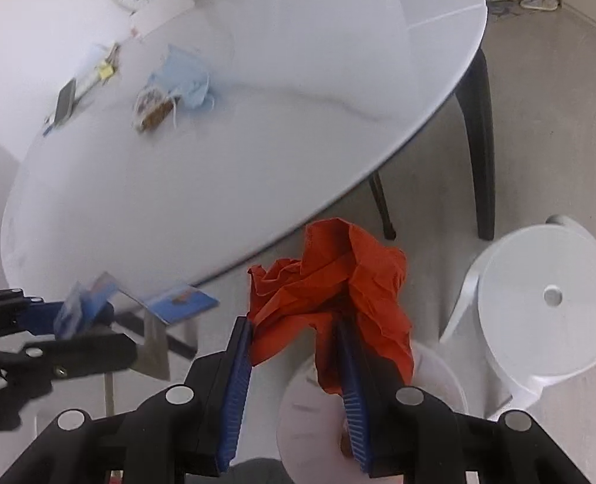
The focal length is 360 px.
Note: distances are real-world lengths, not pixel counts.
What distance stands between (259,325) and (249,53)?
0.541 m

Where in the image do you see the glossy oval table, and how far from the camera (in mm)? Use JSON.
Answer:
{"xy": [295, 116], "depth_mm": 404}

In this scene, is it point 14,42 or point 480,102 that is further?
point 14,42

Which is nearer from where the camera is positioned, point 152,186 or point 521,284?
point 152,186

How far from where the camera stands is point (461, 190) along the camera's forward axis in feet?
3.662

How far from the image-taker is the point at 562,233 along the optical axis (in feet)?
1.667

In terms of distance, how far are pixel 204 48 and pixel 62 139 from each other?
0.436 metres

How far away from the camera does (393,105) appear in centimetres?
35.6

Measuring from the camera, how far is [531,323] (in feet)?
1.550

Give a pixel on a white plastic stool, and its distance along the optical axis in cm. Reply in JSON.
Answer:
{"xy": [553, 310], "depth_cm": 46.5}

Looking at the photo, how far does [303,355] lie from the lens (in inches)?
41.44

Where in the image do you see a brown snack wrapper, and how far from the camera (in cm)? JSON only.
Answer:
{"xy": [152, 110], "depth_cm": 52.0}

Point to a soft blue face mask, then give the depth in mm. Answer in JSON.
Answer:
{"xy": [183, 84], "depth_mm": 496}

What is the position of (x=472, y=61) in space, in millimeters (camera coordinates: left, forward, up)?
(-205, 352, 211)

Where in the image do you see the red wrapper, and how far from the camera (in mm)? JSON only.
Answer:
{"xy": [342, 286], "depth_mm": 122}

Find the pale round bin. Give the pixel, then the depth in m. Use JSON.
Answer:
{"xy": [312, 415], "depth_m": 0.531}

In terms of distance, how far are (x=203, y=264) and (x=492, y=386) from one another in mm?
843

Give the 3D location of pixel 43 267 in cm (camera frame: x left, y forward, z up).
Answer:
(41.3, 48.5, -4.2)

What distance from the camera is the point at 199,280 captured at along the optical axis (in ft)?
1.121

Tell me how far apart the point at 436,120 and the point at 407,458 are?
142.7 centimetres

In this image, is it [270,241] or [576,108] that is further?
[576,108]

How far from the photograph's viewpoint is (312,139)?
0.375 meters

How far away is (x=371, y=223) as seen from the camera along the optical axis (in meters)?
1.179
